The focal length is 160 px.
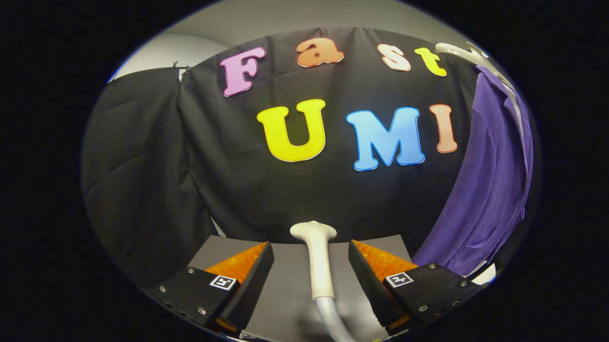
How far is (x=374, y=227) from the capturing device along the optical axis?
0.751 meters

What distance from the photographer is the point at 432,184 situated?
623mm

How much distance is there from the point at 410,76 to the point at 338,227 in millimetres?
1019

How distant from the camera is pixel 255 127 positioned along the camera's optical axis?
0.700 m

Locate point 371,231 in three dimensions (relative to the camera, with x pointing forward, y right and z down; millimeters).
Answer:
(760, 368, 383)

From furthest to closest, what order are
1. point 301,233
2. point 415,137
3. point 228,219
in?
point 228,219 > point 415,137 > point 301,233

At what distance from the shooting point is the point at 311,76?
2.027ft

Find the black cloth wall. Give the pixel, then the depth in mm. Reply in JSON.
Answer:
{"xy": [212, 166], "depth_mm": 713}

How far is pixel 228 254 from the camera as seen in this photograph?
0.317 meters

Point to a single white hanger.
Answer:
[470, 56]

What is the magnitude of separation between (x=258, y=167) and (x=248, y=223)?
1.294ft

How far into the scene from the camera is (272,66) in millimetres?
600

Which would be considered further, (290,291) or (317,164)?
(317,164)

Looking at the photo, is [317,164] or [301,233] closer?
[301,233]

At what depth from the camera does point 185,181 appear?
2.163 ft

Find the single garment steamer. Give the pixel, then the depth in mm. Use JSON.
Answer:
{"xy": [317, 260], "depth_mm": 249}

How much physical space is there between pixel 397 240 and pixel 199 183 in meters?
0.902

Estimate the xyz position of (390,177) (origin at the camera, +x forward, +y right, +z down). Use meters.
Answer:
(0.671, 0.408, 0.030)

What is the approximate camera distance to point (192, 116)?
629 mm

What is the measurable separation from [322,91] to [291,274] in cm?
77.0
